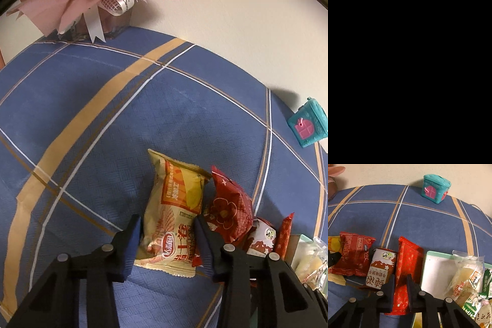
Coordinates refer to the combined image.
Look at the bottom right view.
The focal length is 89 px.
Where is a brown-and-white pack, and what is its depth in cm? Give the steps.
Position in the image: (380, 270)
Opposite edges: (370, 265), (393, 272)
Size in pixels = sqrt((393 - 370)^2 + (272 - 265)^2) = 24 px
Real size: about 3.8 cm
Depth = focal length * real size / size in pixels = 89 * 3.8 / 24 = 14.1 cm
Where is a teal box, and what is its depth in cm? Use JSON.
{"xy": [436, 188], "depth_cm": 19.2}
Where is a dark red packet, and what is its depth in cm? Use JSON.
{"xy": [353, 256], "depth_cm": 12.8}
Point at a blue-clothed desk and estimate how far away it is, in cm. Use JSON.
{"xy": [428, 224], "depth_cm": 19.5}
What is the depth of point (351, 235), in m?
0.130
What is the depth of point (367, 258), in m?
0.137
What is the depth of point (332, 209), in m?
0.233
